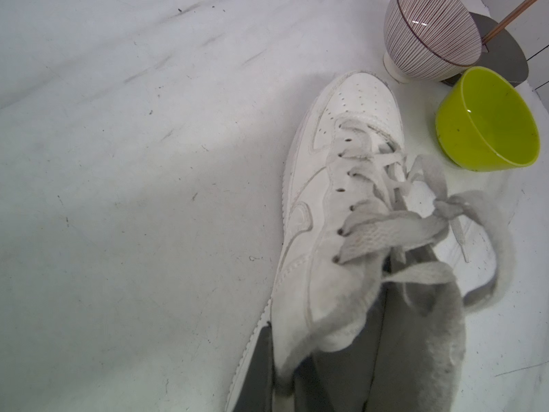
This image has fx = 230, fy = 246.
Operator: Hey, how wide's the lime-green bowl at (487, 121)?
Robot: I'd say 10.8cm.
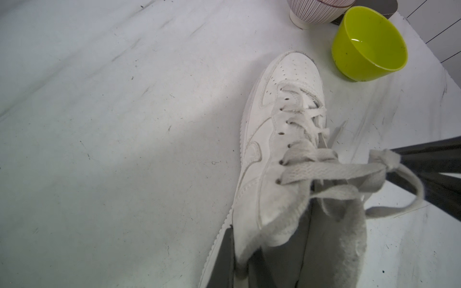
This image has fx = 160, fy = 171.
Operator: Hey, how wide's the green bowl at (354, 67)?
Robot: I'd say 10.6cm.
